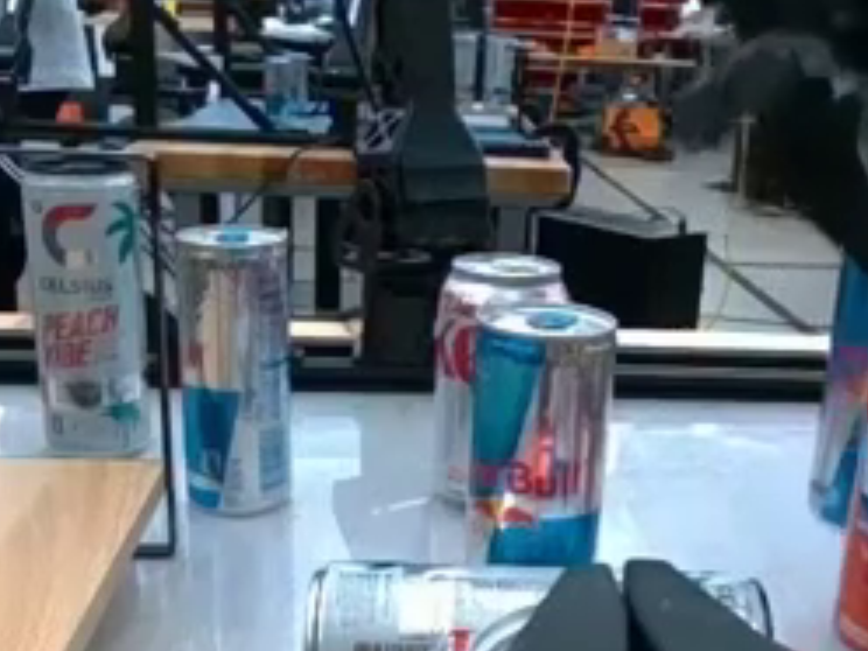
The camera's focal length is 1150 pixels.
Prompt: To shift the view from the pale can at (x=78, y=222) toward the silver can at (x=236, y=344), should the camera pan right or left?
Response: right

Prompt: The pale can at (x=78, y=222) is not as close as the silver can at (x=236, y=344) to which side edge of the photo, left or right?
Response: right

